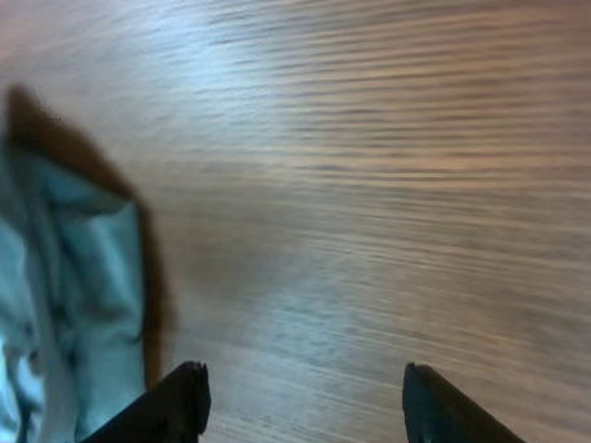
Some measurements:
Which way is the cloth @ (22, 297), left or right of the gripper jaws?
left

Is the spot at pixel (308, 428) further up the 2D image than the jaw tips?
no

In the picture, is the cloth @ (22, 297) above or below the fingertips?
above

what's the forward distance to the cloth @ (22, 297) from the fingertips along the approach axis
~7.8 centimeters

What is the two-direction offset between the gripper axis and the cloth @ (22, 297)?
12.3 centimeters left, 3.0 centimeters down

